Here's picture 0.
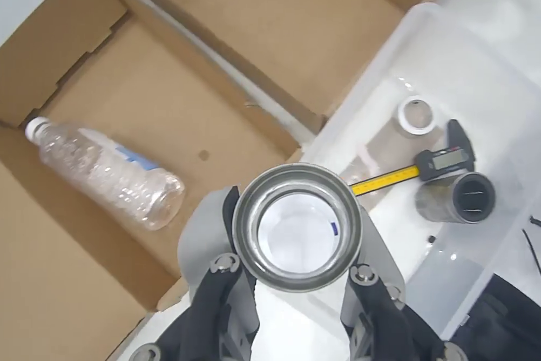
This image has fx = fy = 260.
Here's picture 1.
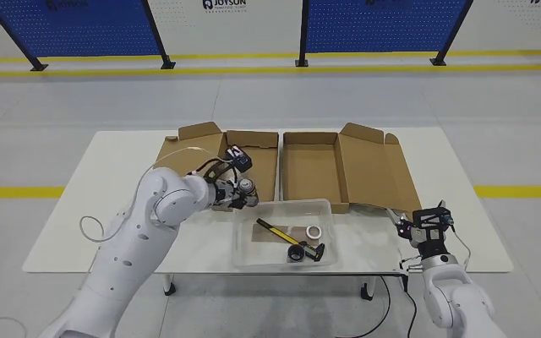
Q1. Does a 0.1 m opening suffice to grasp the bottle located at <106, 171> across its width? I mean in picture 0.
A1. Yes

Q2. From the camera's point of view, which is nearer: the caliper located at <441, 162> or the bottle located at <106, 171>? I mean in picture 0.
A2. The bottle

